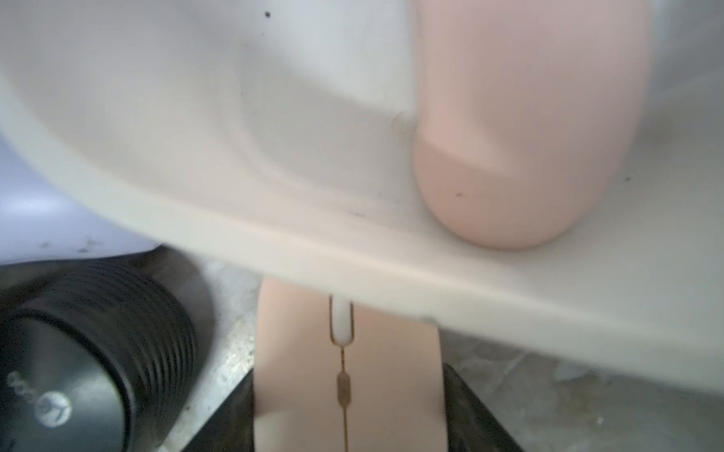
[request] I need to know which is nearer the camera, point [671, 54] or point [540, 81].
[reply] point [540, 81]
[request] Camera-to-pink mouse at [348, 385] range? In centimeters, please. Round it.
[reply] about 7 cm
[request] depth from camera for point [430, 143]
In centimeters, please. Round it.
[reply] about 8 cm
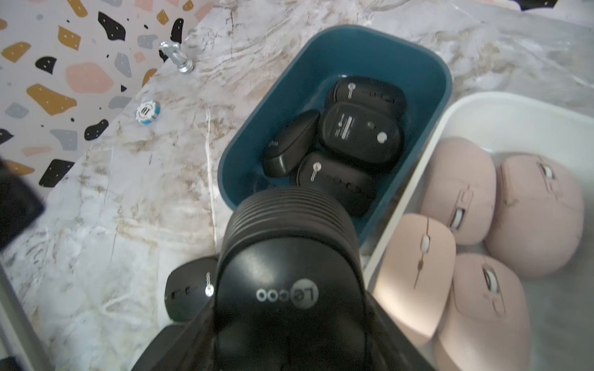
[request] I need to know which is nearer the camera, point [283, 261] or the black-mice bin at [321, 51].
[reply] point [283, 261]
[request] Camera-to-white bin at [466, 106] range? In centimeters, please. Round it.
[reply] about 20 cm
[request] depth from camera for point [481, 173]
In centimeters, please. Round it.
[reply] about 20 cm
